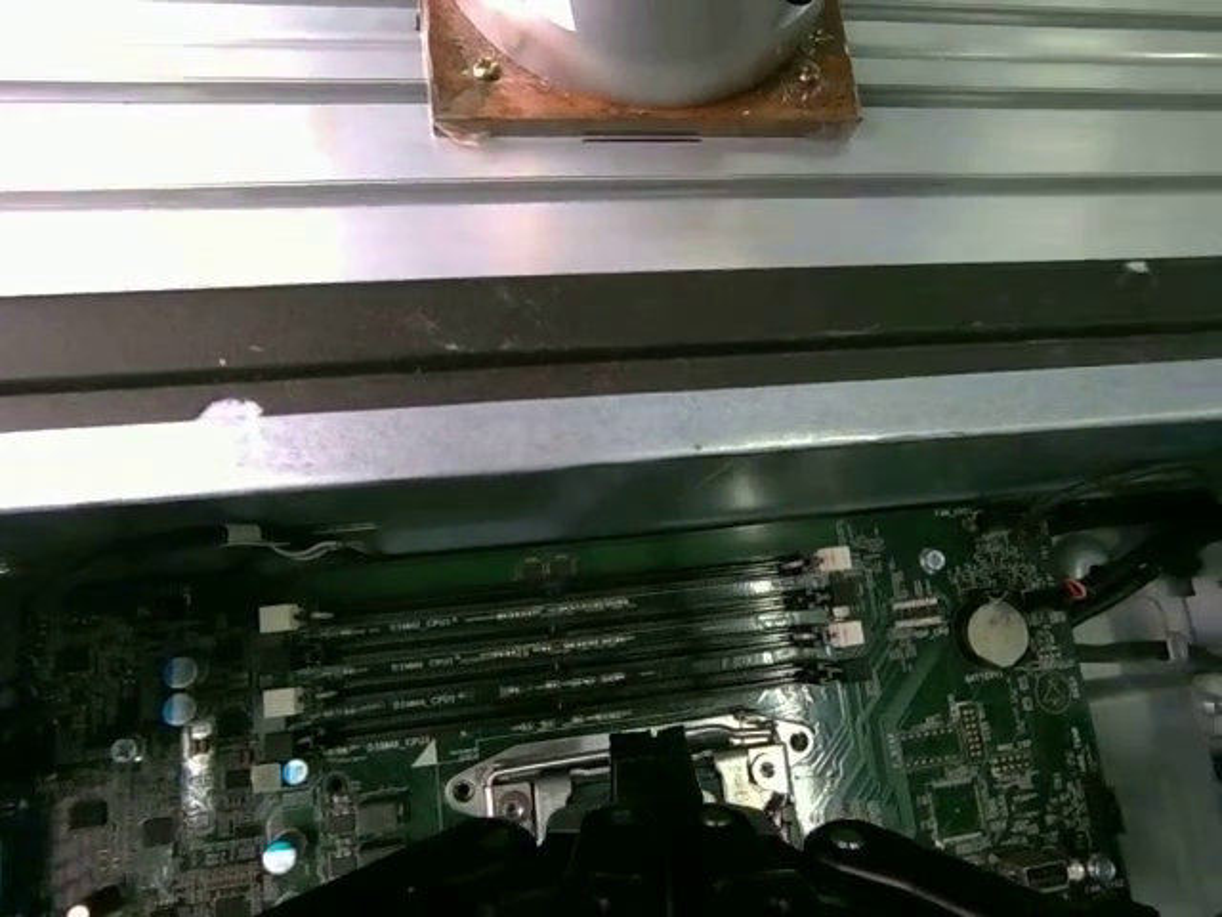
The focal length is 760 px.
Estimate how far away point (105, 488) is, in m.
0.063
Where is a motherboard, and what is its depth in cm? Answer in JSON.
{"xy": [256, 734], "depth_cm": 19.4}
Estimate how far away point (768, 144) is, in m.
0.279
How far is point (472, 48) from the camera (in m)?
0.259
